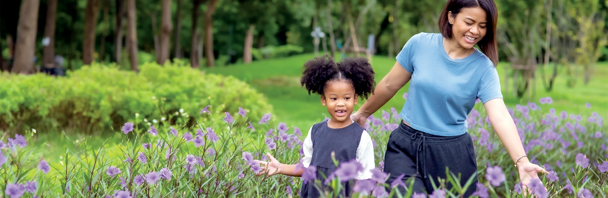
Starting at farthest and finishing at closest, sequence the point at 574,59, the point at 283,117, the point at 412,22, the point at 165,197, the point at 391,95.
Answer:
the point at 412,22 → the point at 574,59 → the point at 283,117 → the point at 391,95 → the point at 165,197

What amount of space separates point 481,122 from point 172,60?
31412 millimetres

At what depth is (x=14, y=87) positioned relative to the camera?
6023 millimetres

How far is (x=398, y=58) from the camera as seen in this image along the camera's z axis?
2459 mm

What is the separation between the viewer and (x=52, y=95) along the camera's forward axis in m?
6.16

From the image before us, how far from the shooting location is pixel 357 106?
7.61 m

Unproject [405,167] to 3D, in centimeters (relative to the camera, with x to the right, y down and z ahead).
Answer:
(47, 32, 230)

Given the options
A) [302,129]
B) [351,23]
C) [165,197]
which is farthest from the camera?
[351,23]

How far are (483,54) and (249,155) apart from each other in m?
1.18

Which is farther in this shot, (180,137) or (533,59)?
(533,59)

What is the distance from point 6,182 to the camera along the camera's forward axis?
76.4 inches

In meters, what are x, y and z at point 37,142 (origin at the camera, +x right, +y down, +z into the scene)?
(-3.06, 0.49, 5.67)

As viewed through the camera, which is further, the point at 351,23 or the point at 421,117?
the point at 351,23

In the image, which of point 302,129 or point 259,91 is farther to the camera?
point 259,91

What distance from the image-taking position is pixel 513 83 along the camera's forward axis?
37.0 ft

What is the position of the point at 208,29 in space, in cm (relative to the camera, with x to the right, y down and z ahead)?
(-420, -305, 2162)

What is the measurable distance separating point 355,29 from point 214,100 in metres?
12.1

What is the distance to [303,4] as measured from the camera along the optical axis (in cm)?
2688

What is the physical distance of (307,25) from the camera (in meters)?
30.5

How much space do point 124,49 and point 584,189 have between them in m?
39.0

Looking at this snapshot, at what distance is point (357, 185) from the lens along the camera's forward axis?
1.33m

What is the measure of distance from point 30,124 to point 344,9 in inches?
426

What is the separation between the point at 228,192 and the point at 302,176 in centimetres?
80
